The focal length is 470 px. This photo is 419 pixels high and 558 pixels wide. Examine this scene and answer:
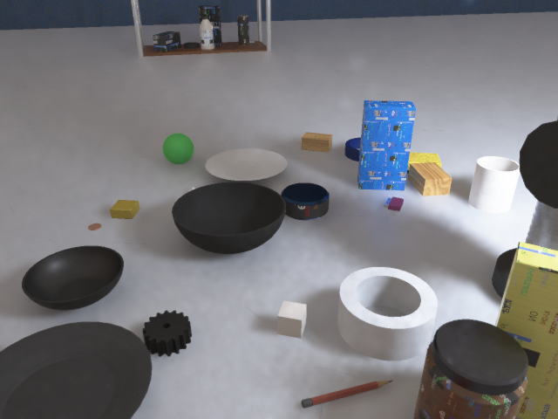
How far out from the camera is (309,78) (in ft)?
5.646

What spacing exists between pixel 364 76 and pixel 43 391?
1541 mm

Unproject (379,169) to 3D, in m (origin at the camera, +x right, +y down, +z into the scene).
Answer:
(0.191, -0.075, 0.882)

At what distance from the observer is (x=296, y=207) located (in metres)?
0.788

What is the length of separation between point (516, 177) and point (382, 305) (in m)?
0.377

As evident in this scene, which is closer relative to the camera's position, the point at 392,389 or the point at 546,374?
the point at 546,374

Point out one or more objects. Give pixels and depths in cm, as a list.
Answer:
- bowl (229,216): 79.0 cm
- cube (292,319): 54.3 cm

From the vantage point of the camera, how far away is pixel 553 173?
519 mm

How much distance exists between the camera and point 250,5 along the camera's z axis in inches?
122.84

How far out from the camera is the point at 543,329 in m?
0.406

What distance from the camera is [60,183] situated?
93.2cm

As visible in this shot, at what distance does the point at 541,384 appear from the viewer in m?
0.430

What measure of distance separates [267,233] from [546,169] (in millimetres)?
359

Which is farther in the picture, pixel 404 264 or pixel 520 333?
pixel 404 264

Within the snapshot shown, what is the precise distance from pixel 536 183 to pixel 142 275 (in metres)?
0.524

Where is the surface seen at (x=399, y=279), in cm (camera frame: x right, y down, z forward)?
(15.0, 8.7, 57.8)

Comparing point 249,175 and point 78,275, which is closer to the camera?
point 78,275

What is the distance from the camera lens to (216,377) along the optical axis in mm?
504
